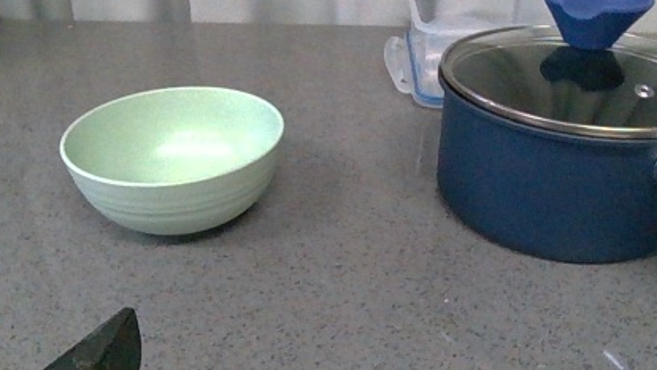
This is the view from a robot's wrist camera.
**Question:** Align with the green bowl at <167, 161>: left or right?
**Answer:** Left

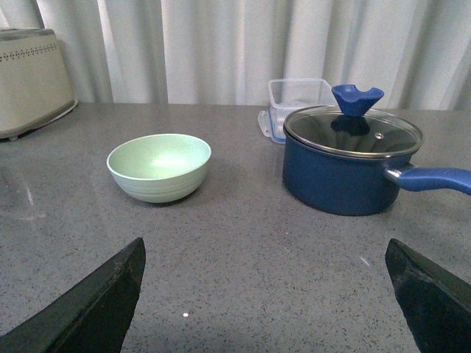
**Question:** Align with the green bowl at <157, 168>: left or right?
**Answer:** Left

